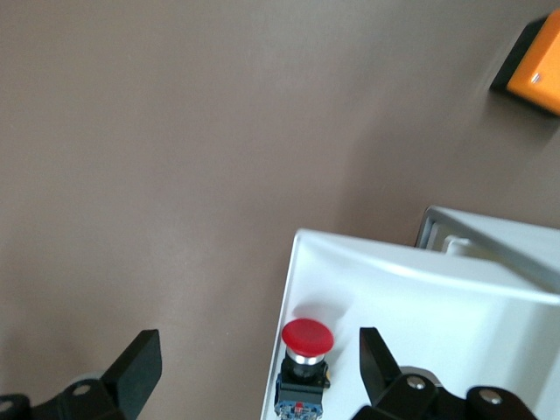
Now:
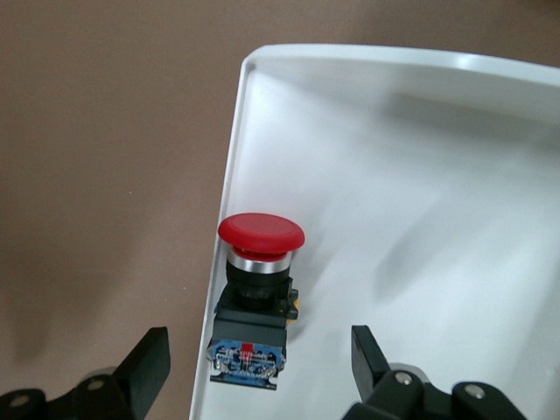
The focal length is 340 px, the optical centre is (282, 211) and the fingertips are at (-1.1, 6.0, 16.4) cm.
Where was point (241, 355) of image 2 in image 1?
[296, 409]
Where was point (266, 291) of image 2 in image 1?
[311, 373]
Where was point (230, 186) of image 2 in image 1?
[285, 303]
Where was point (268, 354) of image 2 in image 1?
[311, 408]
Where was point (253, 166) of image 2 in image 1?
[301, 289]
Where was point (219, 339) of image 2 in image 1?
[282, 400]
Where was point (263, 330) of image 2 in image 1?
[309, 395]
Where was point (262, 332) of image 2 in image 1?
[309, 396]
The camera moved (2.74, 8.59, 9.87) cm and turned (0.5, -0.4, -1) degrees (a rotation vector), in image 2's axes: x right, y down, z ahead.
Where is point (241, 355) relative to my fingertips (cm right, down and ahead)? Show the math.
Same point in image 1: (296, 409)
Lens distortion: small
Without the rotation = (296, 409) rotated by (-0.5, 0.4, 1) degrees = (295, 413)
Parallax in y = 413 - 355 = 58 px
Pixels from centre = 413 - 211 = 202 px
Depth = (focal length * move down - pixels from centre * move ahead) / parallax = (340 * 8.59 - 202 * 9.87) / 58 = (2920.6 - 1993.74) / 58 = 926.86 / 58 = 16.0 cm
Right of the camera = (x - centre x) * depth / focal length = (241 - 282) * 16.0 / 340 = -1.9 cm
Down from the camera = (y - centre y) * depth / focal length = (355 - 211) * 16.0 / 340 = 6.8 cm
Offset = (right, down, depth) - fingertips = (-1.9, 6.8, 16.0) - (-1.1, 6.0, 16.4) = (-0.8, 0.8, -0.4) cm
If I closed now, would that point be between the fingertips? yes
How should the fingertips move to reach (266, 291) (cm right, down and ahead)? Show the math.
Same point in image 1: (311, 373)
Lens distortion: small
Without the rotation = (311, 373) rotated by (-0.5, 0.4, 1) degrees = (311, 377)
Parallax in y = 377 - 291 = 86 px
Pixels from centre = 377 - 211 = 166 px
Depth = (focal length * move down - pixels from centre * move ahead) / parallax = (340 * 8.59 - 166 * 9.87) / 86 = (2920.6 - 1638.42) / 86 = 1282.18 / 86 = 14.9 cm
Right of the camera = (x - centre x) * depth / focal length = (266 - 282) * 14.9 / 340 = -0.7 cm
Down from the camera = (y - centre y) * depth / focal length = (291 - 211) * 14.9 / 340 = 3.5 cm
Offset = (right, down, depth) - fingertips = (-0.7, 3.5, 14.9) - (-1.1, 6.0, 16.4) = (0.4, -2.5, -1.5) cm
If I closed now, would that point be between the fingertips? no
